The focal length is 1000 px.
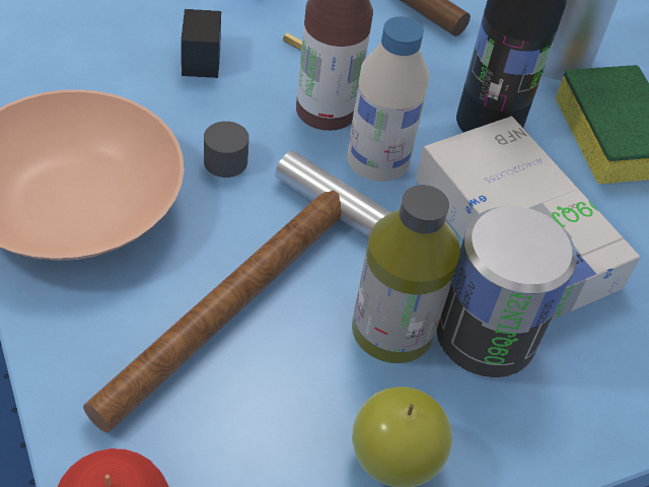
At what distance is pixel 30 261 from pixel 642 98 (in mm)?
534

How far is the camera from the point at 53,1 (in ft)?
3.10

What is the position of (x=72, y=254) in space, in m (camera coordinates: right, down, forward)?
(-0.188, 0.008, 0.737)

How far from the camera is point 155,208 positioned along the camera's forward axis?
2.510 ft

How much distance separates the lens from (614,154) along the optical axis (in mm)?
831

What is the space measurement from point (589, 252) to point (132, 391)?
351 mm

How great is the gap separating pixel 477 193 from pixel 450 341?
0.13 meters

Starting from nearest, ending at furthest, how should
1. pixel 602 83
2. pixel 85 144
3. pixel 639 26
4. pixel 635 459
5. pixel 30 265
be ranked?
pixel 635 459 → pixel 30 265 → pixel 85 144 → pixel 602 83 → pixel 639 26

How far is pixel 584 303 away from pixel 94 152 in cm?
40.8

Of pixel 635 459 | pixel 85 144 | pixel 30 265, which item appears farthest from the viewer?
pixel 85 144

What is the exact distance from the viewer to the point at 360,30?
2.596ft

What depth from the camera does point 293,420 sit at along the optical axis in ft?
2.24

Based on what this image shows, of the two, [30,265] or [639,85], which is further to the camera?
[639,85]

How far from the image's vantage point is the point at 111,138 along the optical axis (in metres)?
0.82

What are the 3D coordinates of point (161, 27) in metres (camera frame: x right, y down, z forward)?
(-0.153, -0.203, 0.934)

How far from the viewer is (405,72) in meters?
0.75

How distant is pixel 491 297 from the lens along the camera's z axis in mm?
652

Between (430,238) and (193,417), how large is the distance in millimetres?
202

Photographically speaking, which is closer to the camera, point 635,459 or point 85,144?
point 635,459

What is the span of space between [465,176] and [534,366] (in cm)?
16.0

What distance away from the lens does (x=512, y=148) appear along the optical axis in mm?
815

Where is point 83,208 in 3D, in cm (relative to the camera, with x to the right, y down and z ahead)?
(-19.0, -2.8, 78.0)
